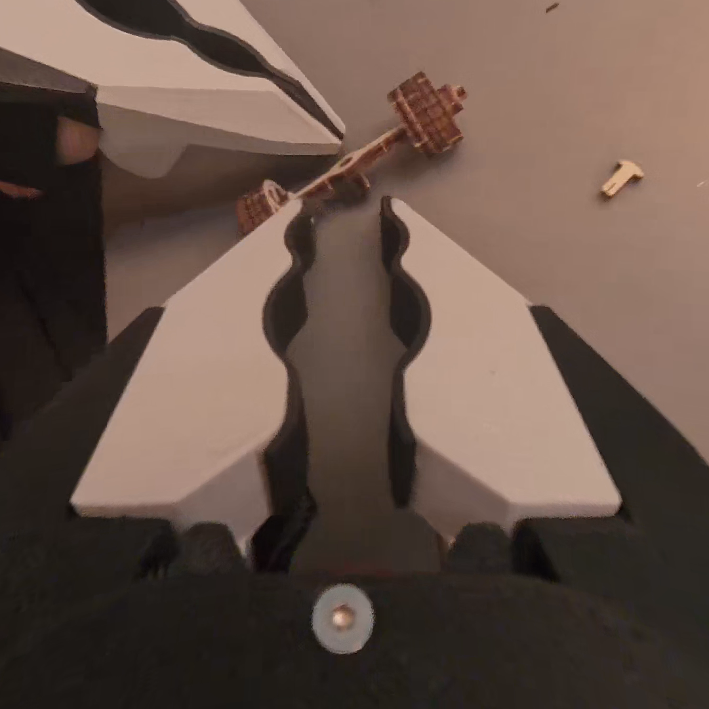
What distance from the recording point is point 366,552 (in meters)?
0.157

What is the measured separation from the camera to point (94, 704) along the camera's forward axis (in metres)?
0.050

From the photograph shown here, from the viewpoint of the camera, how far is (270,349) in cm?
8.6

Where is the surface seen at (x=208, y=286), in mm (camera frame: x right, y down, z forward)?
(-27, -14, 97)

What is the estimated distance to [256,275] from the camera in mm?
99

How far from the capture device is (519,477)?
71mm

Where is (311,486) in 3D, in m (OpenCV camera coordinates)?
(-0.013, 0.035, 0.164)

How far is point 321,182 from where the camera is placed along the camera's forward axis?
5.97 inches

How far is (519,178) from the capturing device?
13.8 cm

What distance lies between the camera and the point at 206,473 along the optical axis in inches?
2.75

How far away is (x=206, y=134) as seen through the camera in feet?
0.431
